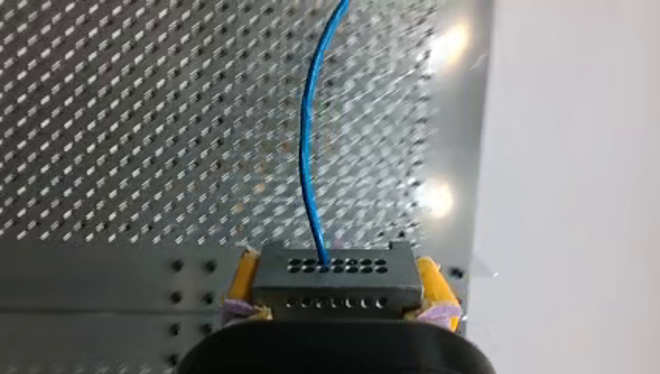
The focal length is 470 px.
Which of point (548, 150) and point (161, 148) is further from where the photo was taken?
point (548, 150)

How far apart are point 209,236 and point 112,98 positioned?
150 millimetres

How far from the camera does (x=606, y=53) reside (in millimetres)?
458

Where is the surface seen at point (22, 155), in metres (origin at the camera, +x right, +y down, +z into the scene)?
(-0.276, -0.040, 0.419)

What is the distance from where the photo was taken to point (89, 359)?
0.441 meters

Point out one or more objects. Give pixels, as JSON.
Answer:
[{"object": "dark connector block", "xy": [335, 287]}, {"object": "thin blue cable", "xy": [307, 148]}]

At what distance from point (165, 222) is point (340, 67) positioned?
216 millimetres

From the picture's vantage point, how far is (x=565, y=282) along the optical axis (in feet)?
1.564

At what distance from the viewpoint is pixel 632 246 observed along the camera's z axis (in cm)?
48.0

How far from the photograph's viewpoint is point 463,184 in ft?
1.498

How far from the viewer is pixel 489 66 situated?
0.449 meters

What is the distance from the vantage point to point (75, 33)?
41.3cm

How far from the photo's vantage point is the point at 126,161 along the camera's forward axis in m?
0.429

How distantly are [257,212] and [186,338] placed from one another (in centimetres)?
13.8

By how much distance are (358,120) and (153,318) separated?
26.9cm

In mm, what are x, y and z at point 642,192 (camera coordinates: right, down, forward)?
(313, -8, 475)
